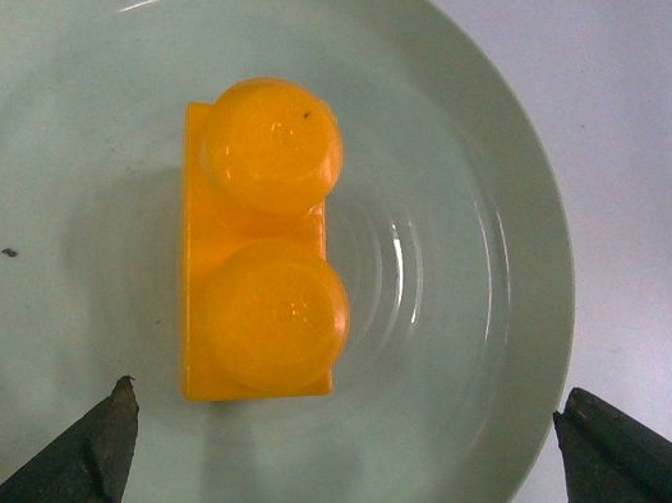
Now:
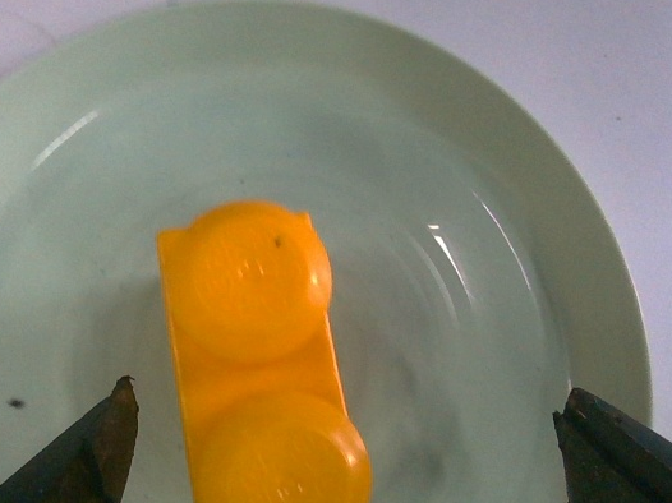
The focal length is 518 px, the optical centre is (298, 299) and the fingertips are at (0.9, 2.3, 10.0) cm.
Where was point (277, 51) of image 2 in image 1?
out of view
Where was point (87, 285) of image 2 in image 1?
[95, 159]
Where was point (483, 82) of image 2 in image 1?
[479, 60]
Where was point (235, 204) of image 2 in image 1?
[272, 80]
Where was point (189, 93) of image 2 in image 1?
[217, 7]
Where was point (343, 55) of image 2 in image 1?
[360, 6]
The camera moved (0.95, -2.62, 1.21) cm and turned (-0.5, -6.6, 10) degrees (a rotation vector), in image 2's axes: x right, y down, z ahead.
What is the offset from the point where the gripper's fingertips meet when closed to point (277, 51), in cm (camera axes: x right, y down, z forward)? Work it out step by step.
In image 1: out of view, so can't triangulate
Depth ≈ 13.8 cm
Right of the camera = (x - centre x) · depth / focal length = (277 - 298) · 13.8 / 518 = -0.6 cm
Down from the camera = (y - centre y) · depth / focal length = (51 - 299) · 13.8 / 518 = -6.6 cm
Offset = (right, down, depth) - fingertips = (-0.6, -6.6, 13.8) - (0.9, 2.3, 10.0) = (-1.5, -8.9, 3.8) cm
Would the fingertips close on that exact spot? no
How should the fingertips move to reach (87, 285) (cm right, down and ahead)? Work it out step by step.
In image 1: (95, 159)
Lens distortion: small
Corrected for the turn = (95, 159) rotated by (0.5, 6.6, -10) degrees = (140, 191)
Parallax in y = 191 - 285 = -94 px
Pixels from centre = 191 - 299 = -108 px
Depth = (focal length · move down - pixels from centre · move ahead) / parallax = (518 · (-2.62) - (-108) · 1.21) / (-94) = (-1357.16 - (-130.68)) / (-94) = -1226.48 / (-94) = 13.0 cm
Right of the camera = (x - centre x) · depth / focal length = (87 - 298) · 13.0 / 518 = -5.3 cm
Down from the camera = (y - centre y) · depth / focal length = (285 - 299) · 13.0 / 518 = -0.4 cm
Offset = (right, down, depth) - fingertips = (-5.3, -0.4, 13.0) - (0.9, 2.3, 10.0) = (-6.2, -2.7, 3.0) cm
Would the fingertips close on that exact spot? no
